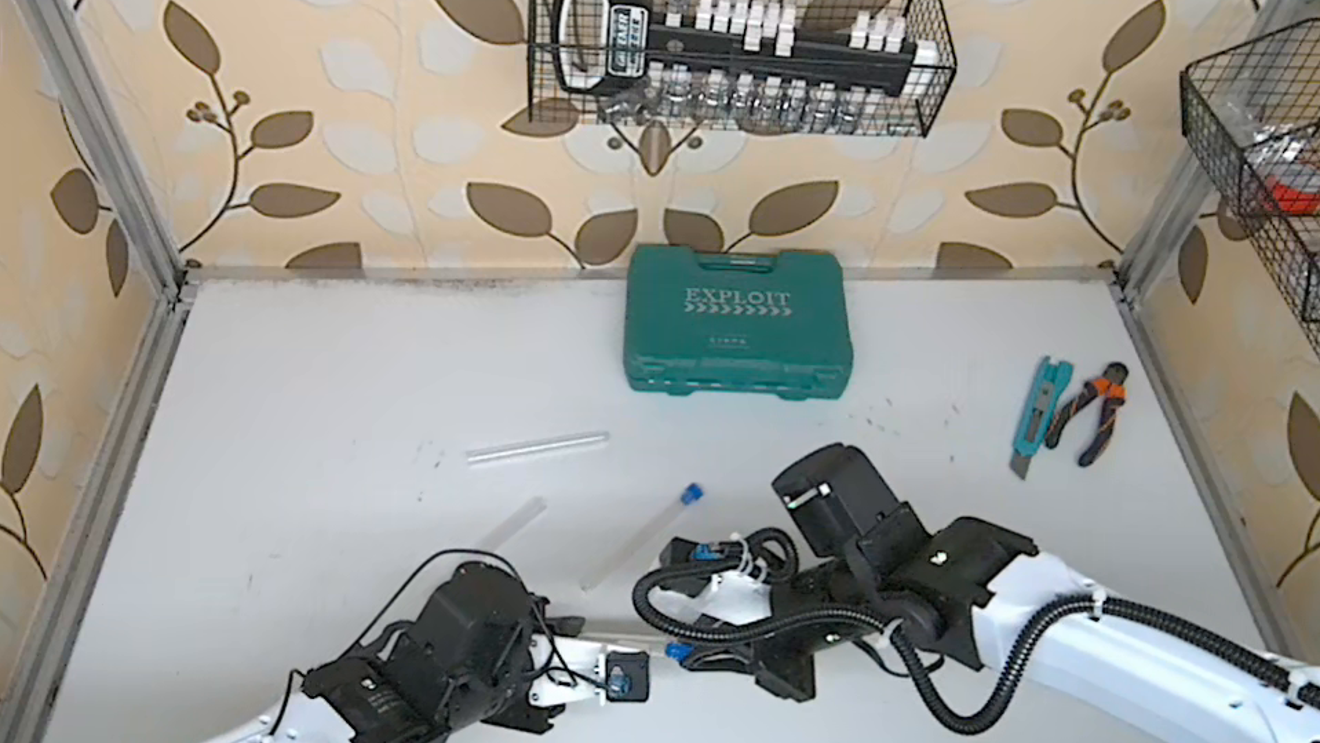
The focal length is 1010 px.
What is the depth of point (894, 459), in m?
1.075
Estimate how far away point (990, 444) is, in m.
1.070
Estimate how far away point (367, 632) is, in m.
0.699
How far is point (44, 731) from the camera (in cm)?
89.9
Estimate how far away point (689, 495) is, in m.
1.026
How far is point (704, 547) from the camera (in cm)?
68.4
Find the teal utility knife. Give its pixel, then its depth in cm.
(1047, 385), 111.2 cm
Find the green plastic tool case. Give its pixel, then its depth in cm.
(794, 339), 111.0 cm
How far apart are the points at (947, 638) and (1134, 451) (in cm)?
59.5
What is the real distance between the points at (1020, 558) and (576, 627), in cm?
38.1
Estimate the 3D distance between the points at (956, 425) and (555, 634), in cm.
55.2
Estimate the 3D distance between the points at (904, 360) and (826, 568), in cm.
48.5
